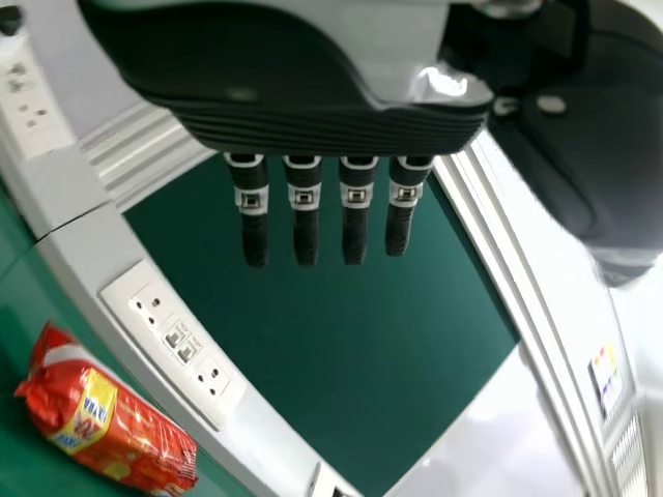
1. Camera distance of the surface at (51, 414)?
15.8 cm
